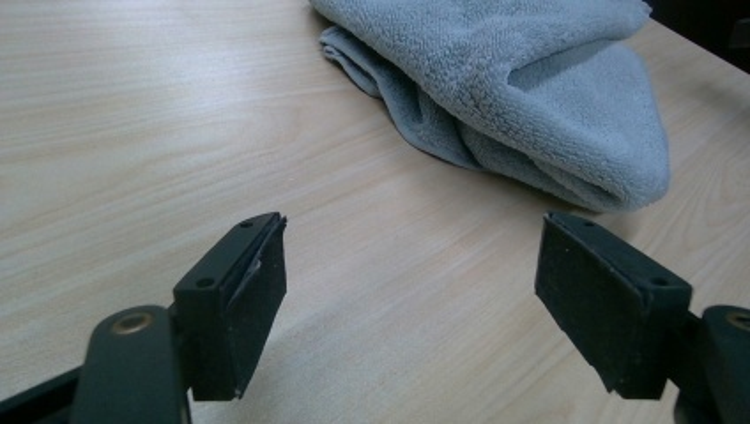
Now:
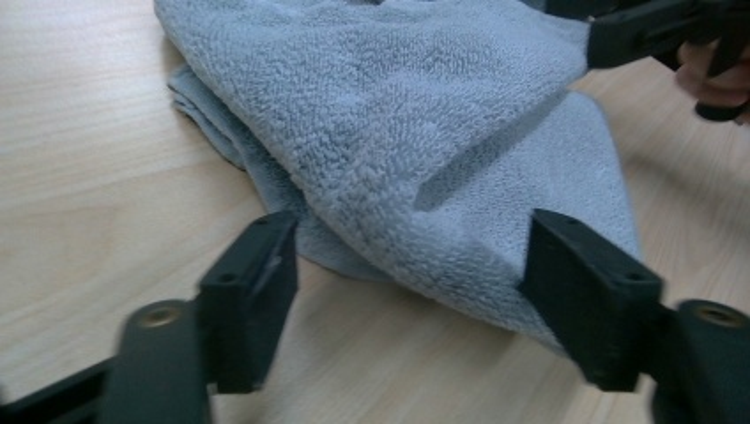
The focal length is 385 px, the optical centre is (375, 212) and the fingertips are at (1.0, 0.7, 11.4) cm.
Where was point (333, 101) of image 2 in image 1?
[451, 32]
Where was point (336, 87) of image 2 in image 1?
[452, 25]
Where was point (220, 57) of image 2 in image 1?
[370, 12]
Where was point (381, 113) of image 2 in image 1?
[483, 38]
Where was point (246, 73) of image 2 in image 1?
[391, 19]
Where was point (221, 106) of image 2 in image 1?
[365, 48]
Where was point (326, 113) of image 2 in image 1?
[447, 38]
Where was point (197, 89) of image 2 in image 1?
[343, 41]
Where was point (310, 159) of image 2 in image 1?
[437, 65]
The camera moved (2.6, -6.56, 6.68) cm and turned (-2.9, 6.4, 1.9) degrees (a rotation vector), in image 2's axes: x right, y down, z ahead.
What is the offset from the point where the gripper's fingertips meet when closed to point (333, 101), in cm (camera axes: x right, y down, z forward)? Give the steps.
Match in image 1: (451, 32)
Lens distortion: small
With the camera's turn undone = (451, 32) rotated by (2.9, -6.4, -1.9) degrees = (402, 9)
Shift in y = 9 - 101 = -92 px
Pixels from centre = 9 - 212 = -203 px
Depth = (focal length * move down - pixels from centre * move ahead) / shift = (385 * (-6.56) - (-203) * 6.68) / (-92) = (-2525.6 - (-1356.04)) / (-92) = -1169.56 / (-92) = 12.7 cm
Right of the camera = (x - centre x) * depth / focal length = (333 - 375) * 12.7 / 385 = -1.4 cm
Down from the camera = (y - centre y) * depth / focal length = (101 - 212) * 12.7 / 385 = -3.7 cm
From the fingertips = (right, down, depth) - fingertips = (-1.4, -3.7, 12.7) - (1.0, 0.7, 11.4) = (-2.4, -4.4, 1.3) cm
Would the fingertips close on that exact spot? no
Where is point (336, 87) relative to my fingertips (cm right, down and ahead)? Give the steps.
Match in image 1: (452, 25)
Lens distortion: small
With the camera's turn undone = (452, 25) rotated by (2.9, -6.4, -1.9) degrees = (403, 2)
Shift in y = 2 - 87 = -85 px
Pixels from centre = 2 - 212 = -210 px
Depth = (focal length * move down - pixels from centre * move ahead) / shift = (385 * (-6.56) - (-210) * 6.68) / (-85) = (-2525.6 - (-1402.8)) / (-85) = -1122.8 / (-85) = 13.2 cm
Right of the camera = (x - centre x) * depth / focal length = (336 - 375) * 13.2 / 385 = -1.3 cm
Down from the camera = (y - centre y) * depth / focal length = (87 - 212) * 13.2 / 385 = -4.3 cm
From the fingertips = (right, down, depth) - fingertips = (-1.3, -4.3, 13.2) - (1.0, 0.7, 11.4) = (-2.3, -5.0, 1.8) cm
Would the fingertips close on that exact spot? no
